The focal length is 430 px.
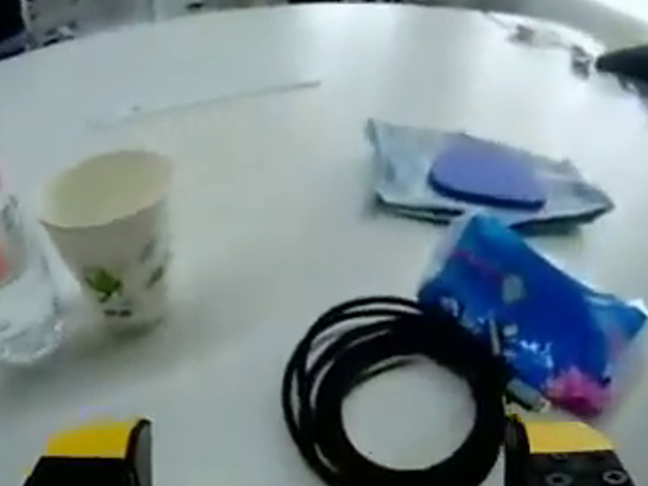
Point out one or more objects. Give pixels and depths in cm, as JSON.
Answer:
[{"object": "white desk", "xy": [233, 169], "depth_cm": 35.6}, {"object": "paper cup", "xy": [113, 231], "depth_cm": 17.3}, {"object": "blue disc", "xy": [488, 177], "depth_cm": 34.7}, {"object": "blue tissue pack", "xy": [532, 308], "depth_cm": 22.5}]

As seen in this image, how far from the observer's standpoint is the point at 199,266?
0.27 m

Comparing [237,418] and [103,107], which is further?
[103,107]

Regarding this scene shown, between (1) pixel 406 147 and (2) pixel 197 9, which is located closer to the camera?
(1) pixel 406 147

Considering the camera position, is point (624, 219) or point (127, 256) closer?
point (127, 256)

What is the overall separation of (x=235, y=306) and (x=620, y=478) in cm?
21.5

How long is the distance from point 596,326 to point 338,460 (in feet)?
0.54

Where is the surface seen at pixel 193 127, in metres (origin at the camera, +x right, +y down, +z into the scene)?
(-0.135, -0.120, 0.417)

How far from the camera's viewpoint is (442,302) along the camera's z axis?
240 mm

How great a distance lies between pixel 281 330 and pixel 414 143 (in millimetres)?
224

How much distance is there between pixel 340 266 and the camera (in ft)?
0.90

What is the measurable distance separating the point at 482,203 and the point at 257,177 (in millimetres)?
187

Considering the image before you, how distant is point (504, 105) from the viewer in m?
0.53

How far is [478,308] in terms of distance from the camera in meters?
0.24

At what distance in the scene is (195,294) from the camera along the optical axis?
24.8cm

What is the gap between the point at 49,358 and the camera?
20.1 centimetres

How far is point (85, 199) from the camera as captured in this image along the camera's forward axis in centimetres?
20.1

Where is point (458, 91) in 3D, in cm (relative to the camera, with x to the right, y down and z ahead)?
(19.0, -21.3, 55.3)
